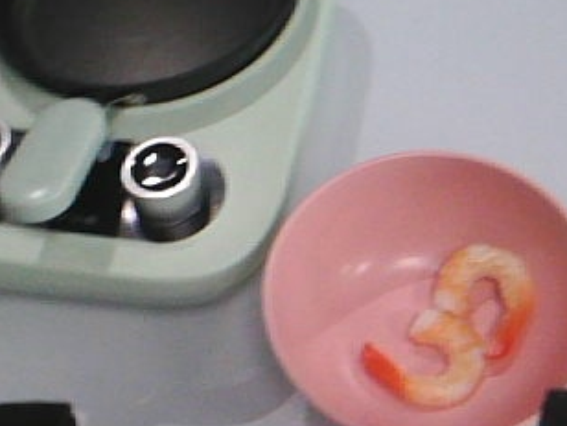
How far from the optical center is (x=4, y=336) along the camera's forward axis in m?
0.43

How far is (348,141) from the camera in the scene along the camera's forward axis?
47.9cm

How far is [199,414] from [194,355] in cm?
2.9

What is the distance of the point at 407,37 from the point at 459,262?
0.16m

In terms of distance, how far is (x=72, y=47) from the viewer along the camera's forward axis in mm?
447

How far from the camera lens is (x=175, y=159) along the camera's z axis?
0.38m

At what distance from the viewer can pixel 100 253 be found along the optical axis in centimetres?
38.0

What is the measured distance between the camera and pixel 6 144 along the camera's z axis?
15.35 inches

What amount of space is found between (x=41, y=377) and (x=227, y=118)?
5.73 inches

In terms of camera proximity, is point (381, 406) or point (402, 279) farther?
point (402, 279)

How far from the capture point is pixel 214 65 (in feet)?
1.35

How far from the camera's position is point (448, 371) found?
1.285 feet

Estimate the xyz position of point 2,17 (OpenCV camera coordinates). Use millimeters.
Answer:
(-138, -96, 449)

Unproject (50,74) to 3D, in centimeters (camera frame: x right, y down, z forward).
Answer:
(-10.8, -6.4, 42.1)

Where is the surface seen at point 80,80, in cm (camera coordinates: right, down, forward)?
(-9.5, -6.2, 42.5)

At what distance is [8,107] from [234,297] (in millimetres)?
139

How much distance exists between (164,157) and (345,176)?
0.08 m

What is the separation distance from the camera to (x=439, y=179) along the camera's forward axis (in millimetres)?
399

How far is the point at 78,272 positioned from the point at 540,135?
9.73 inches
